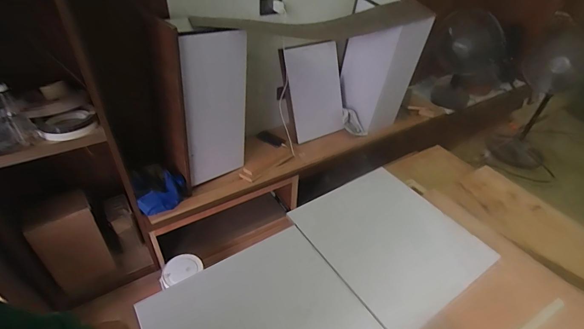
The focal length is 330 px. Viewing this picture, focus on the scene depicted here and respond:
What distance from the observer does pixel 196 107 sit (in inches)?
63.11

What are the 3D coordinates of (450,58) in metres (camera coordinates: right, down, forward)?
(1.035, -0.691, 2.130)

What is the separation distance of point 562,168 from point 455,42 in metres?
1.162

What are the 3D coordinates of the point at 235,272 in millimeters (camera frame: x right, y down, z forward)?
(-166, 319, 964)

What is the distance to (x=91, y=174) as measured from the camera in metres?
1.377

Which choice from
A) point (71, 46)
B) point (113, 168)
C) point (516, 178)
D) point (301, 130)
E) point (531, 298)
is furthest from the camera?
point (516, 178)

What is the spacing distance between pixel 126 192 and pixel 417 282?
1.209 metres

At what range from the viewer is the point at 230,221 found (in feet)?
5.802

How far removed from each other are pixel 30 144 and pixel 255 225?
3.411 ft

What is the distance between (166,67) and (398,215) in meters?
1.068

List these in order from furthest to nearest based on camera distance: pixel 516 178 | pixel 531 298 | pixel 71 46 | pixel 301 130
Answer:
pixel 516 178, pixel 301 130, pixel 71 46, pixel 531 298

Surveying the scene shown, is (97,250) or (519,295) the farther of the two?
(97,250)

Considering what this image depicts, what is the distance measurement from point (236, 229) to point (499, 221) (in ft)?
4.078

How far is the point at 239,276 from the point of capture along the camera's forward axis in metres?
0.962

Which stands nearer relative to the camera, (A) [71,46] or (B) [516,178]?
(A) [71,46]

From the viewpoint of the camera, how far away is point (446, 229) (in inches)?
40.90

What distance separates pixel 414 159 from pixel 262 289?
121.5 cm

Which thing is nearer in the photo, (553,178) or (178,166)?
(178,166)

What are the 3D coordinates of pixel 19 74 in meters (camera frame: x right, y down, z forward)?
(-0.996, -0.327, 1.195)

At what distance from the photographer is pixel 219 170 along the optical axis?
6.128ft

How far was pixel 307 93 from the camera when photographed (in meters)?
1.836

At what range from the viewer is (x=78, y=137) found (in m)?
1.126

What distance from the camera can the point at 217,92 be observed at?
1.566 m
